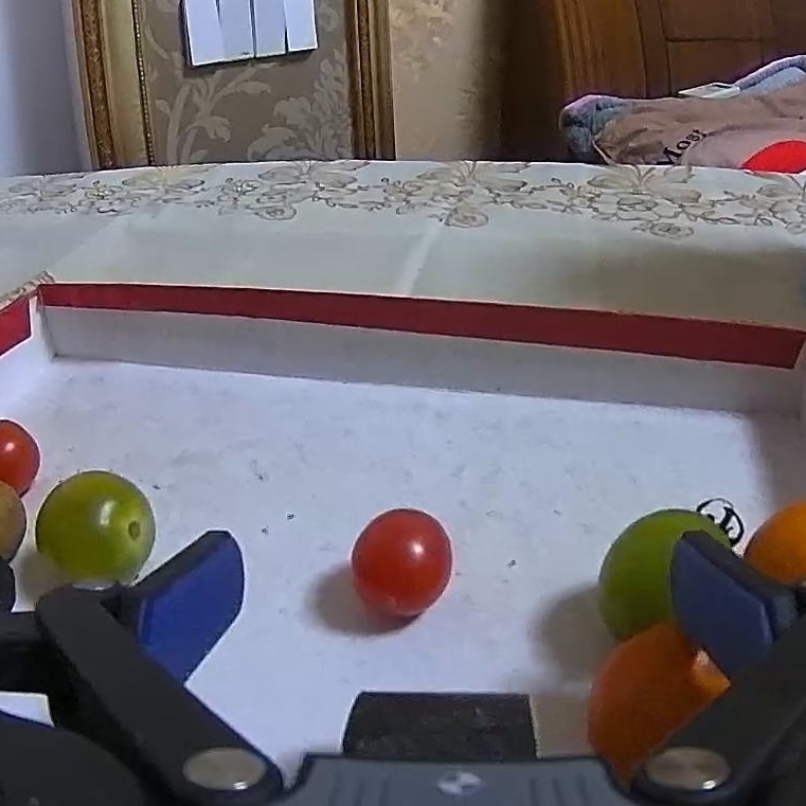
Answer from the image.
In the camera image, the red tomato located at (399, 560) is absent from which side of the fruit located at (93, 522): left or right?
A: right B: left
B
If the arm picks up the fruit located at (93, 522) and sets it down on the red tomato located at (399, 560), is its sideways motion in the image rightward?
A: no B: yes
B
